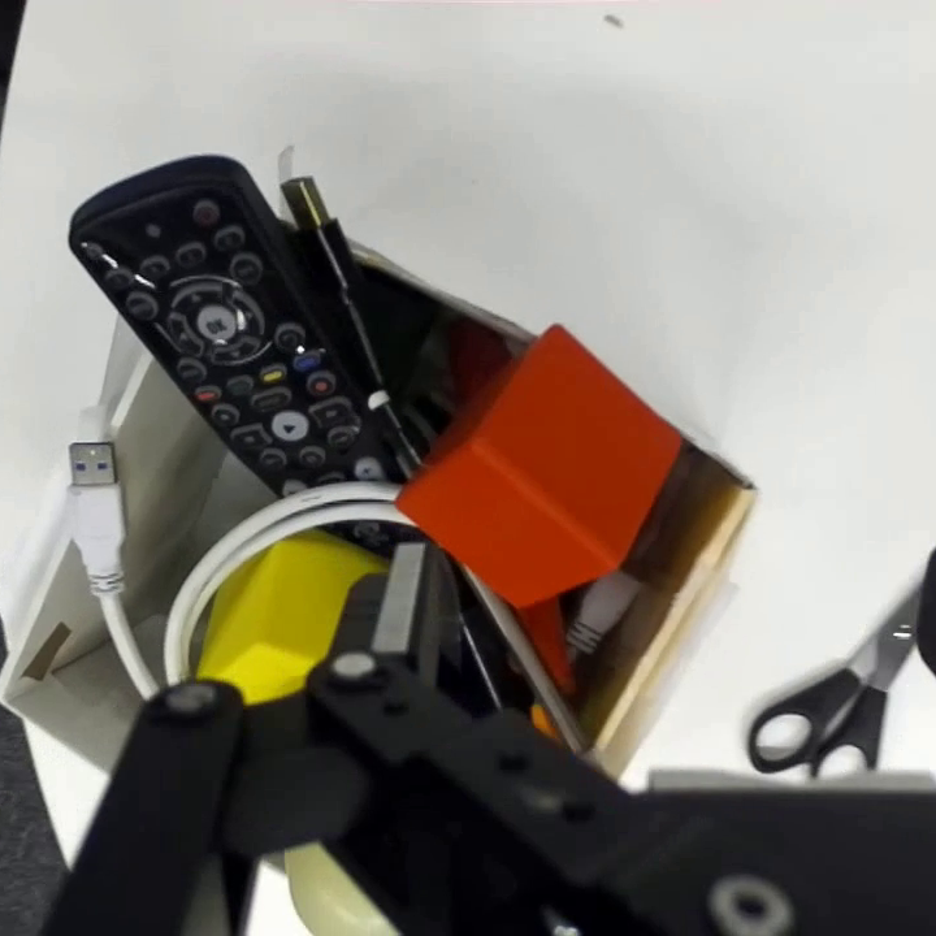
Operator: A caption banner slides in from one edge of the photo. From which edge, bottom or top, must it come to cover the yellow block near column 280, row 602 before the black remote control? Answer in JSON.
Robot: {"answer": "bottom"}
Operator: For a grab at the centre of this view, which way would the grab be too far relative to the yellow block near column 280, row 602, left or right? Answer in JSON.
Robot: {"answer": "right"}
